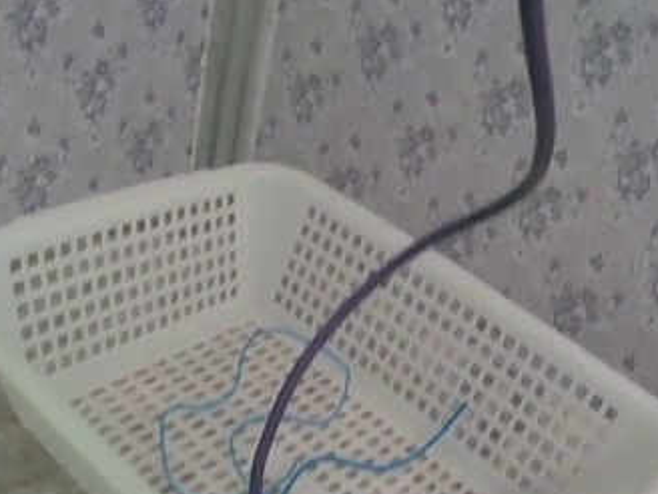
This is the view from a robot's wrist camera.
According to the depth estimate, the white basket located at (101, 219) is 47 centimetres from the camera.
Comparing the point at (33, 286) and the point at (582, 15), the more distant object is the point at (582, 15).
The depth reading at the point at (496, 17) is 59 centimetres.
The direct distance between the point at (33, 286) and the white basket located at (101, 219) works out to 5 centimetres.
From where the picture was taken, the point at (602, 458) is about 43 centimetres away.
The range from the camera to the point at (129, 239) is 49 centimetres.
